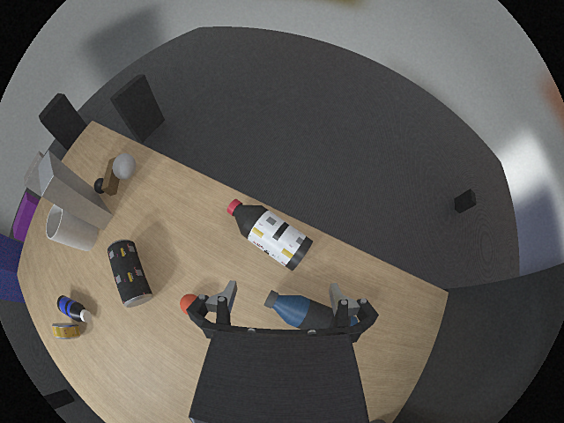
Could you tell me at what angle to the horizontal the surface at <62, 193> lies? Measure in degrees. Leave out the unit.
90
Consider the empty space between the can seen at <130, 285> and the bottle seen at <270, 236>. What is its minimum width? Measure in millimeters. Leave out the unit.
207
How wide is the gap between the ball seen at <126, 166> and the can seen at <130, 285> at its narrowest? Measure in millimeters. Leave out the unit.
167
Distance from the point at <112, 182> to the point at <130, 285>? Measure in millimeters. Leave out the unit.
278
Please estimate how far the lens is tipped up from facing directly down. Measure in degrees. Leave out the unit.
22
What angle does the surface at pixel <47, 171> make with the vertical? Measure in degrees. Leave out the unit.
89
